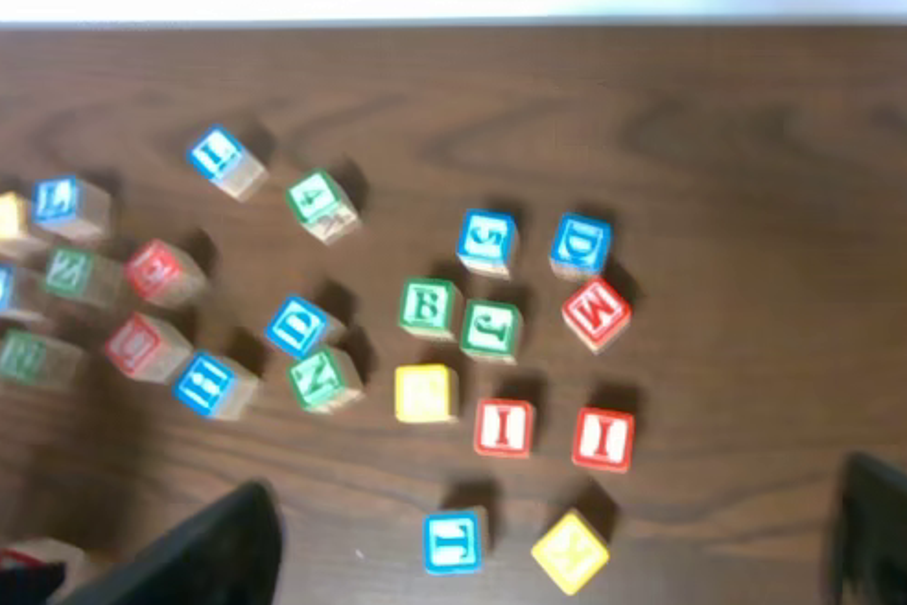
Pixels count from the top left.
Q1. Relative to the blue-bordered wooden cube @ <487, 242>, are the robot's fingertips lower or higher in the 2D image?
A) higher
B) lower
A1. B) lower

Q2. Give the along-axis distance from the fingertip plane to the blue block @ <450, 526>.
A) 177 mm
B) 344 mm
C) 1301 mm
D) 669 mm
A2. A) 177 mm

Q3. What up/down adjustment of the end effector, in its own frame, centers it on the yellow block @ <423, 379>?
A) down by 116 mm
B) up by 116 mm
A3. A) down by 116 mm

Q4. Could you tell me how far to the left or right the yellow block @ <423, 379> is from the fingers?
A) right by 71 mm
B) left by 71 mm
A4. B) left by 71 mm

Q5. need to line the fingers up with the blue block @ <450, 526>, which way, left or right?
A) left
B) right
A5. A) left

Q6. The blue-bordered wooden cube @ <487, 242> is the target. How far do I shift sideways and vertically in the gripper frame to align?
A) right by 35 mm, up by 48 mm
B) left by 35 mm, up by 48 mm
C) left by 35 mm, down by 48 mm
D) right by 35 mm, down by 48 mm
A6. C) left by 35 mm, down by 48 mm

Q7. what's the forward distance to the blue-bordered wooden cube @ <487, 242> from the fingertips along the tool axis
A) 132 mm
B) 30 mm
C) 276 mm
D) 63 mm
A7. C) 276 mm

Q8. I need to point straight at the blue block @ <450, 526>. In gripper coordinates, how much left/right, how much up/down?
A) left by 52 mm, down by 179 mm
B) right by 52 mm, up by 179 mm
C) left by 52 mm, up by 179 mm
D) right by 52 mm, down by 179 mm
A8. A) left by 52 mm, down by 179 mm

